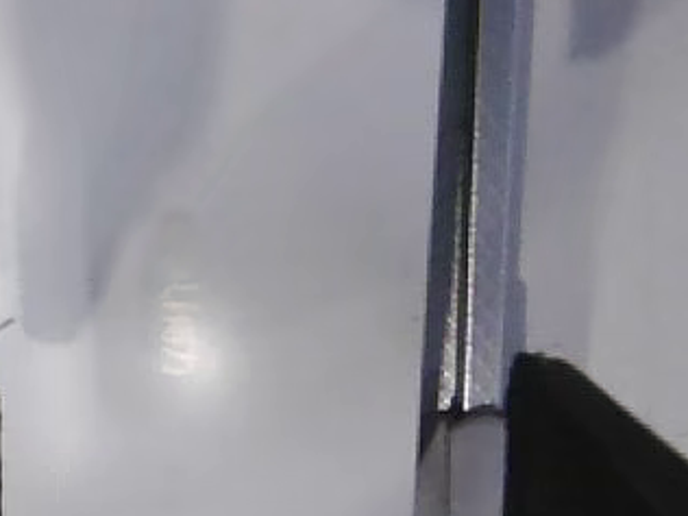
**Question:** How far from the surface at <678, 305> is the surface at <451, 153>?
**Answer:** ~5.0 centimetres

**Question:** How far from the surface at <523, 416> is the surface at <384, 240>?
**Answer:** ~3.0 centimetres

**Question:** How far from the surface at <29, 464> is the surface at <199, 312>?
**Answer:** ~3.6 centimetres

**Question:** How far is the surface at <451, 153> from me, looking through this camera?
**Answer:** ~15.7 centimetres

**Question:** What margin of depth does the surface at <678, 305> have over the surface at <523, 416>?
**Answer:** ~6.6 centimetres

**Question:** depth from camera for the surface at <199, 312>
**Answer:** ~13.7 centimetres

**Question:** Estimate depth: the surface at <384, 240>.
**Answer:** ~13.3 centimetres

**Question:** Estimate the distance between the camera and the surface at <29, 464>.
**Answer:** ~14.9 centimetres

